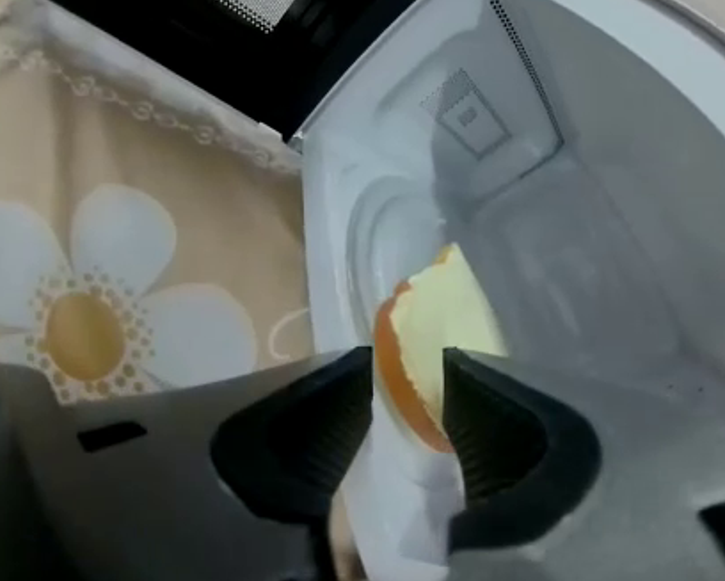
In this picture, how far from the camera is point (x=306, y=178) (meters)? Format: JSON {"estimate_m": 0.210}
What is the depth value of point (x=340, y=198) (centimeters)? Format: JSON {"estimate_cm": 19.8}
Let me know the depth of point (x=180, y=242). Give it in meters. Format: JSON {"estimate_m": 0.151}
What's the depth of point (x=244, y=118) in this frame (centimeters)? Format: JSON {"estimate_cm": 20.2}
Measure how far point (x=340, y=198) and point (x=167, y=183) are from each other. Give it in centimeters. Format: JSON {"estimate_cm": 12.3}
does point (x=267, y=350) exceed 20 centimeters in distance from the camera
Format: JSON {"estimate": false}
